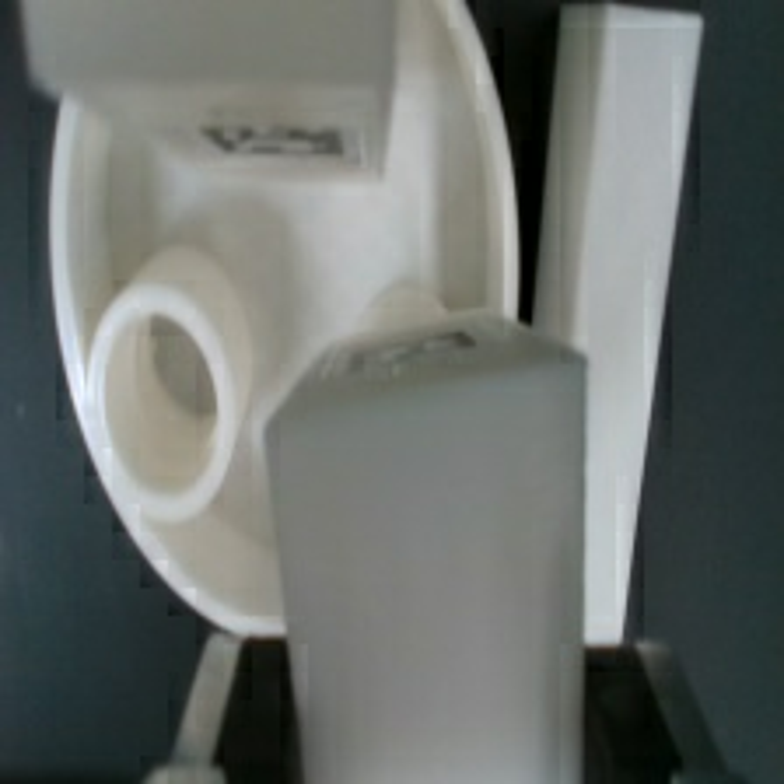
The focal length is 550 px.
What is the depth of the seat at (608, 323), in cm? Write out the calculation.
Physical span ≈ 3.1 cm
Edge pixels: (532, 315), (661, 330)
Apparent span = √((661 - 532)² + (330 - 315)²) = 130 px
Depth = focal length · physical span / apparent span = 550 · 3.1 / 130 = 13.1 cm
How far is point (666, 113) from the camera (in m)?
0.119
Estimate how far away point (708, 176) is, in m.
0.154
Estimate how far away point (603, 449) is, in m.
0.135
